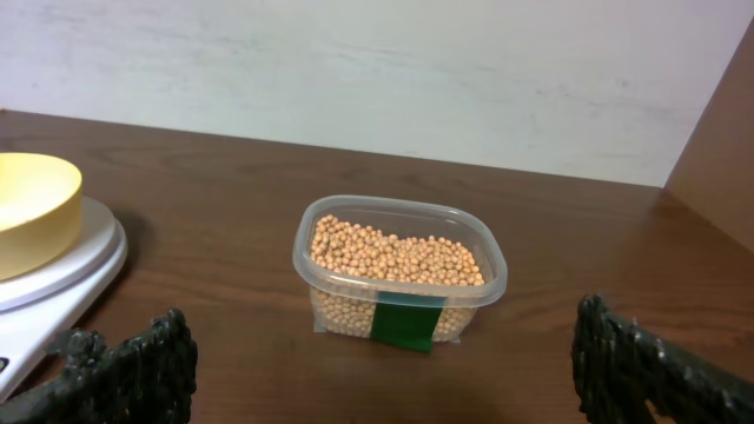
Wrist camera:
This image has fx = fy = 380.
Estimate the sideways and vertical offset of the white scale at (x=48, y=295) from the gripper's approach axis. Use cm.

left by 22.6 centimeters, down by 9.2 centimeters

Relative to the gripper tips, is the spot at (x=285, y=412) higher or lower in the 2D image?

lower

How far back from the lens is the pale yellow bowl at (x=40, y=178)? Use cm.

around 30.0 centimeters

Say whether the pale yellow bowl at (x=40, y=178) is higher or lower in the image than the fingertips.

higher

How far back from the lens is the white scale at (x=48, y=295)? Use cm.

around 26.3 centimeters

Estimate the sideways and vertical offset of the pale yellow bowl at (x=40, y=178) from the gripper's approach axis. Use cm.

left by 26.5 centimeters, down by 3.1 centimeters

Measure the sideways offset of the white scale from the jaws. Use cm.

left by 22.6 centimeters

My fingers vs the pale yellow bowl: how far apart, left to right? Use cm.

left by 26.5 centimeters

